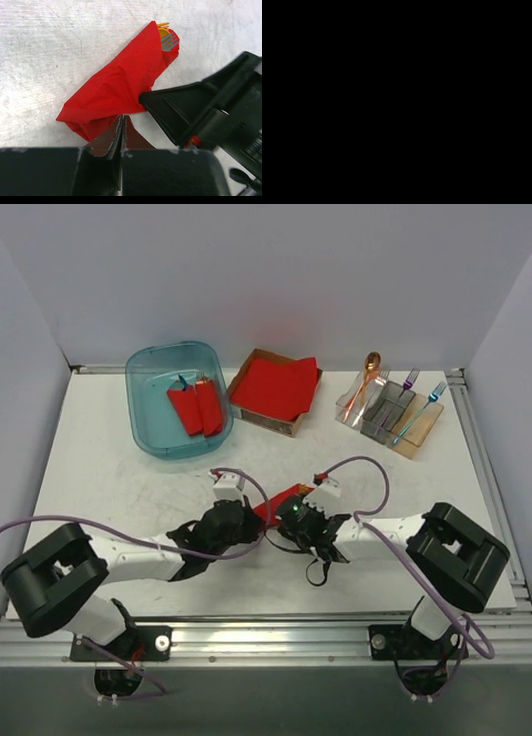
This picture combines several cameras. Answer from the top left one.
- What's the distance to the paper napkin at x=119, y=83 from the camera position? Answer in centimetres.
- Roughly 18.0cm from the viewpoint.
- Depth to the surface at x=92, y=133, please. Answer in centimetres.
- The depth is 16.8cm.
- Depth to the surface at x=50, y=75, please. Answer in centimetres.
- Maybe 17.0cm.
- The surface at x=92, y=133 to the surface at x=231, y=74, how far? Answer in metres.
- Around 0.143m.
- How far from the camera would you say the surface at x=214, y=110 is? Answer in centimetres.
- I'd estimate 13.2cm.
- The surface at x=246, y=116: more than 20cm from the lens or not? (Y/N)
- N.
